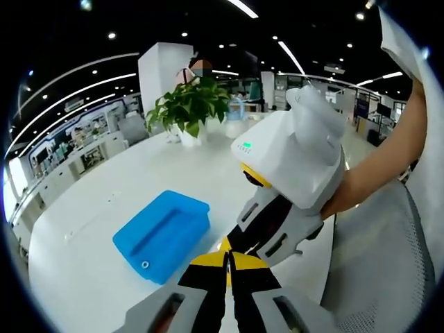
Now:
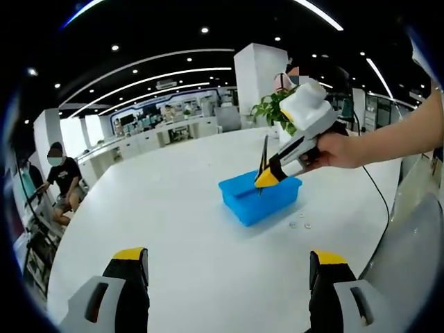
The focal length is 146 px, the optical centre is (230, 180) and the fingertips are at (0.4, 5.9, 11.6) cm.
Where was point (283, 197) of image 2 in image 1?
[191, 230]
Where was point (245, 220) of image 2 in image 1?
[153, 279]
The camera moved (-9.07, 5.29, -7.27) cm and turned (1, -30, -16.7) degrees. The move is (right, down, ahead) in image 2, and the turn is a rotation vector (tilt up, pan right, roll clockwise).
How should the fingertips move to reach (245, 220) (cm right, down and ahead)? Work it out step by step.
Match in image 1: (153, 279)
Lens distortion: too large to triangulate
Depth by eye ≈ 28.3 cm
Right of the camera ≈ 3.0 cm
Down from the camera ≈ 8.1 cm
From the fingertips = (right, down, depth) − fingertips = (3.0, 8.1, 28.3) − (0.4, 5.9, 11.6) = (2.6, 2.2, 16.7) cm
Would the fingertips close on that exact spot? no
